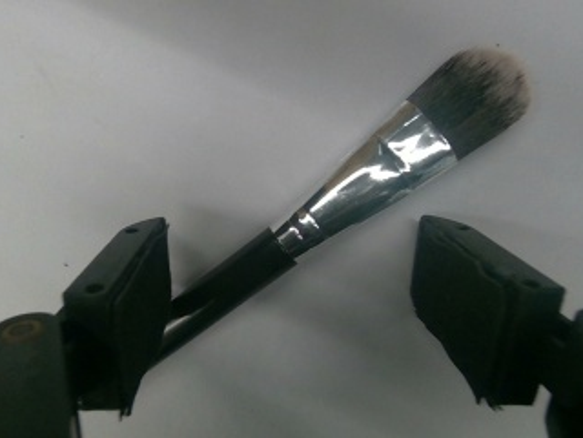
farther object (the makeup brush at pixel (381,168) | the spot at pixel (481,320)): makeup brush at pixel (381,168)
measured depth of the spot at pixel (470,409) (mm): 113
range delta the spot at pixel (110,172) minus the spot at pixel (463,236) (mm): 21
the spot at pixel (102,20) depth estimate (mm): 100
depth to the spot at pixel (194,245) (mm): 107
